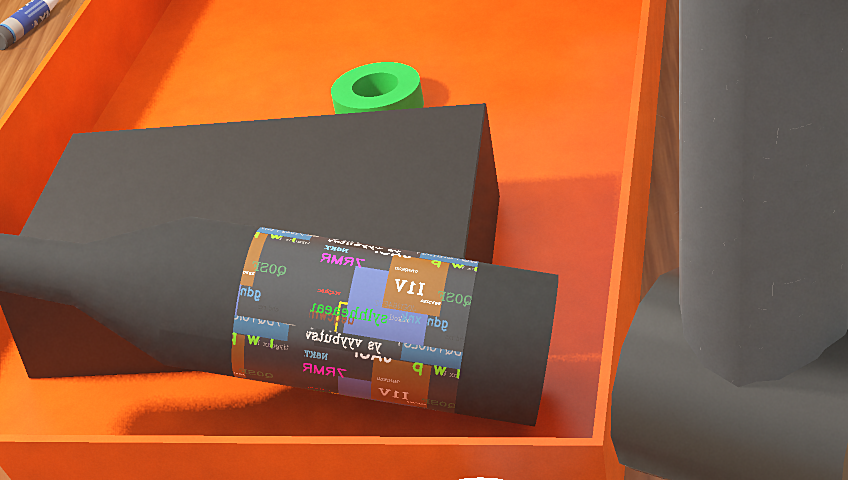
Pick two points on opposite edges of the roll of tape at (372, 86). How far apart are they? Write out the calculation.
Real span ≈ 6.2 cm
Edges: (331, 90), (420, 83)
Span in the image = √((420 - 331)² + (90 - 83)²) = 89 px
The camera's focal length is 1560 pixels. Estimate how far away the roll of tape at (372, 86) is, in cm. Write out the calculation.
Distance = focal length · real span / span in the image = 1560 · 6.2 / 89 = 108.7 cm
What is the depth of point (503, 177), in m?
0.975
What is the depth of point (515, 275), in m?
0.759
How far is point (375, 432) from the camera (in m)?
0.801
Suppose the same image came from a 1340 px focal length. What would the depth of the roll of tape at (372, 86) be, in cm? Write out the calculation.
Distance = focal length · real span / span in the image = 1340 · 6.2 / 89 = 93.3 cm
